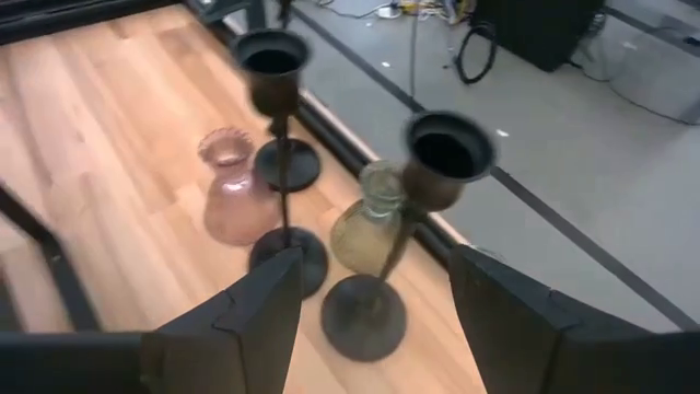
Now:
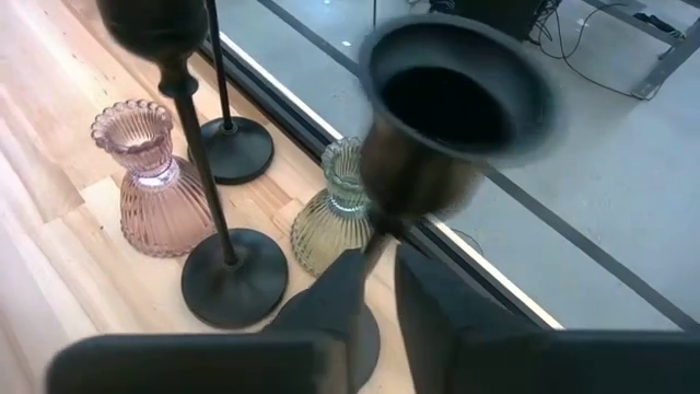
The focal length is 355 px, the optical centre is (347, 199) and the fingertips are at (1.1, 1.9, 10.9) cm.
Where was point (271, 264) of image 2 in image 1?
[316, 255]
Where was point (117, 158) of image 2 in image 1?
[213, 169]
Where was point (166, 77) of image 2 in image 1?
[274, 128]
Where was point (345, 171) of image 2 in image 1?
[377, 185]
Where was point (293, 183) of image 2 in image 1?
[335, 193]
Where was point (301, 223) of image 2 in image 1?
[340, 225]
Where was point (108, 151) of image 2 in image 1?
[207, 164]
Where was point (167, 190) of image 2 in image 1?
[243, 194]
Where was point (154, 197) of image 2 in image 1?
[233, 198]
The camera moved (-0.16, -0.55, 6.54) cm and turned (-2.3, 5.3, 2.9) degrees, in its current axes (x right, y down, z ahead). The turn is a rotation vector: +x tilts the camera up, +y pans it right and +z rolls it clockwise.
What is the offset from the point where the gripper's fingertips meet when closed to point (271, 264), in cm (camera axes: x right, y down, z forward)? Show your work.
In image 1: (316, 255)
Lens distortion: small
Without the rotation = (316, 255) rotated by (2.3, -5.3, -2.9) degrees = (285, 243)
Disparity in y = 243 − 264 = -21 px
Pixels from centre = 243 − 199 = 44 px
Depth = (focal length × move down − pixels from centre × move ahead) ÷ disparity = (355 × (-0.55) − 44 × 6.54) ÷ (-21) = (-195.25 − 287.76) ÷ (-21) = -483.01 ÷ (-21) = 23.0 cm
Right of the camera = (x − centre x) × depth ÷ focal length = (271 − 347) × 23.0 ÷ 355 = -4.9 cm
Down from the camera = (y − centre y) × depth ÷ focal length = (264 − 199) × 23.0 ÷ 355 = 4.2 cm
From the fingertips = (right, down, depth) − fingertips = (-4.9, 4.2, 23.0) − (1.1, 1.9, 10.9) = (-6.0, 2.3, 12.1) cm
Would the fingertips close on that exact spot? no
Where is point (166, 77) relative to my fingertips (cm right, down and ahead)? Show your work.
In image 1: (274, 128)
Lens distortion: small
Without the rotation = (274, 128) rotated by (2.3, -5.3, -2.9) degrees = (234, 116)
Disparity in x = 234 − 166 = 68 px
Pixels from centre = 234 − 347 = -113 px
Depth = (focal length × move right − pixels from centre × move ahead) ÷ disparity = (355 × (-0.16) − (-113) × 6.54) ÷ 68 = (-56.8 − (-739.02)) ÷ 68 = 682.22 ÷ 68 = 10.0 cm
Right of the camera = (x − centre x) × depth ÷ focal length = (166 − 347) × 10.0 ÷ 355 = -5.1 cm
Down from the camera = (y − centre y) × depth ÷ focal length = (77 − 199) × 10.0 ÷ 355 = -3.4 cm
From the fingertips = (right, down, depth) − fingertips = (-5.1, -3.4, 10.0) − (1.1, 1.9, 10.9) = (-6.2, -5.3, -0.9) cm
Would the fingertips close on that exact spot? no
